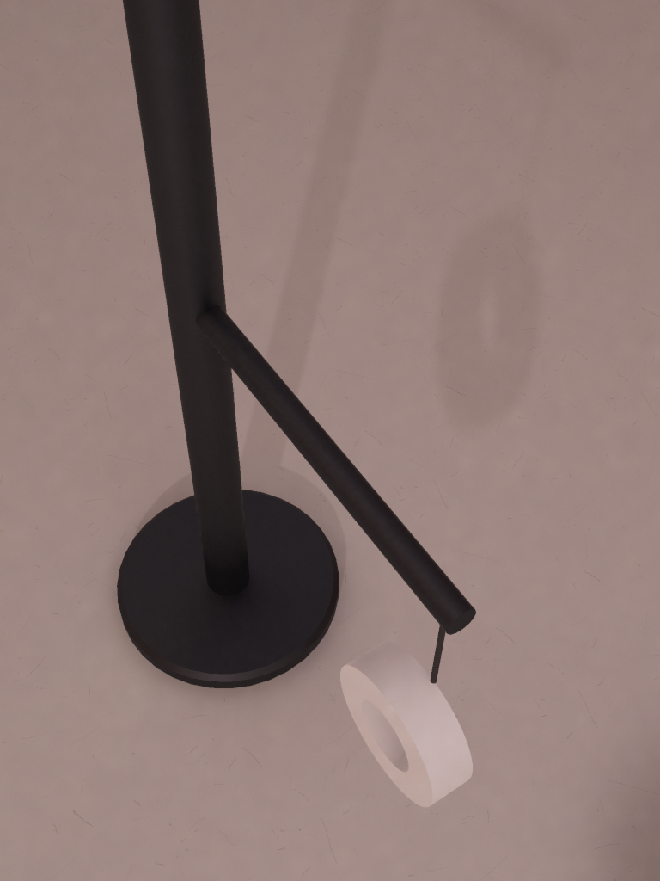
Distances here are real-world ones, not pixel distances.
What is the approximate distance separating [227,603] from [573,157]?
466mm

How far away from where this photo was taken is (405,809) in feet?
1.945

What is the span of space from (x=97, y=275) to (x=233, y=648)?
0.314 m

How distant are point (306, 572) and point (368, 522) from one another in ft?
0.834

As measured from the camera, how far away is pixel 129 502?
70.4cm

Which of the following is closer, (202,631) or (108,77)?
(202,631)

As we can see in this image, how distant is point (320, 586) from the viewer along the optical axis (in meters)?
0.654

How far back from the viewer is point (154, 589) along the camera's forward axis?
652 mm

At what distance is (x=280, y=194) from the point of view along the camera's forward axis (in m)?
0.872

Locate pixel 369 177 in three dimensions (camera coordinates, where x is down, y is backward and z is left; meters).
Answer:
(-0.198, -0.884, -0.029)

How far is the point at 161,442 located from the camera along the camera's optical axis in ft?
2.399

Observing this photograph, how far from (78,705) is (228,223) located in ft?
1.245

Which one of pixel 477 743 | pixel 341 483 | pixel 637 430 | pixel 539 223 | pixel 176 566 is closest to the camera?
pixel 341 483

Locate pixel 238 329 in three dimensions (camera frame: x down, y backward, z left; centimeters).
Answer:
(-4.4, -46.5, 3.6)

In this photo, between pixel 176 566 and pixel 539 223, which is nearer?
pixel 176 566

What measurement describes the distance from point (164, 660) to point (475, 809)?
179 millimetres

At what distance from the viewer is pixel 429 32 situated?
3.272 ft

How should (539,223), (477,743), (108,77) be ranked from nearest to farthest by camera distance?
(477,743) → (539,223) → (108,77)

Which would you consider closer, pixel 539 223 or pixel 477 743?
pixel 477 743

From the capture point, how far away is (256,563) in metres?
0.663

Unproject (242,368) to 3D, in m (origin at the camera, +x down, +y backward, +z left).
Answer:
(-0.028, -0.454, 0.034)

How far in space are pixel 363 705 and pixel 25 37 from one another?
73.3 cm

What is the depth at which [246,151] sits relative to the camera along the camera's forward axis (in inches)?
35.45
